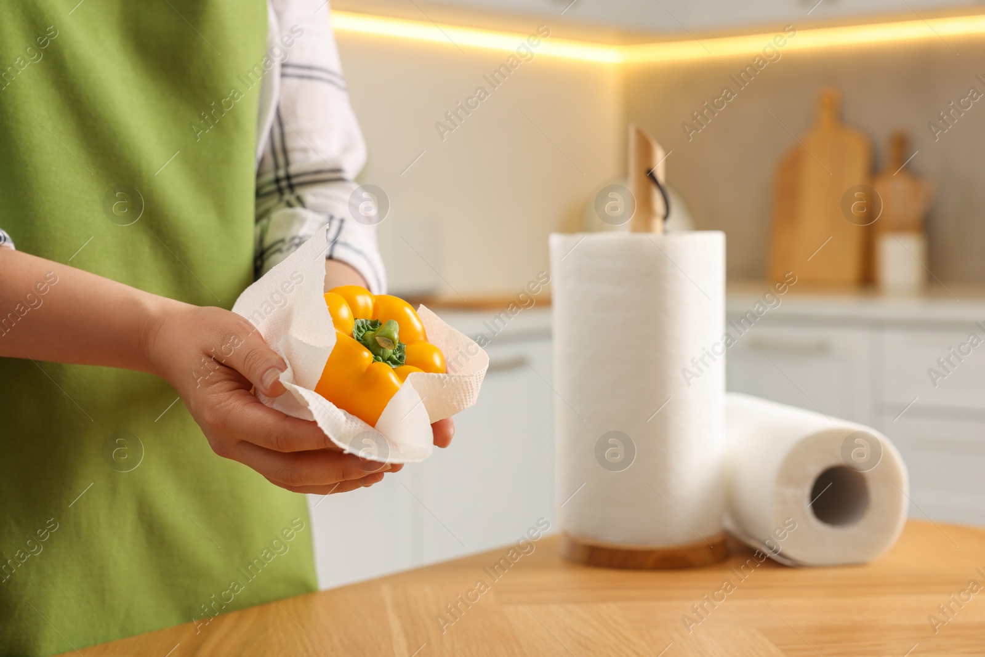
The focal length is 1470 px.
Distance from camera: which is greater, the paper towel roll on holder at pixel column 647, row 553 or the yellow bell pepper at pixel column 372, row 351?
the paper towel roll on holder
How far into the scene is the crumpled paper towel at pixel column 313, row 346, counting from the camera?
90.0 centimeters
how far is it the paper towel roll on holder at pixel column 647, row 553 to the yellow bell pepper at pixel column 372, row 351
29.7 centimeters
